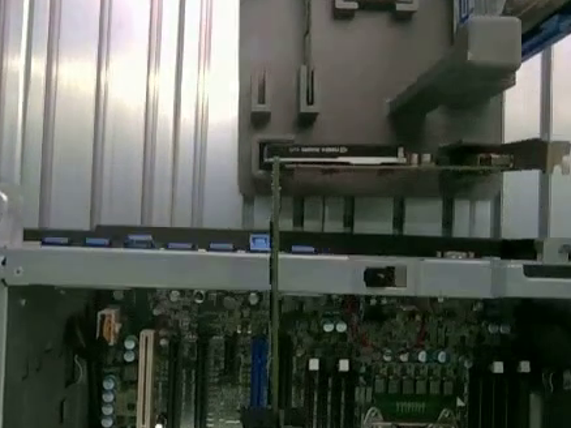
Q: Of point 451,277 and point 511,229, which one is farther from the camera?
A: Point 511,229 sits farther back.
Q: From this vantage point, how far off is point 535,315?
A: That's 39.6 cm.
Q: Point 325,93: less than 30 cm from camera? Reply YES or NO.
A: NO.
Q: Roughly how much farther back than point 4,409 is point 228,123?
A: It's 18.0 cm deeper.
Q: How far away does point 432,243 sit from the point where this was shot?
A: I'd estimate 40.1 cm.
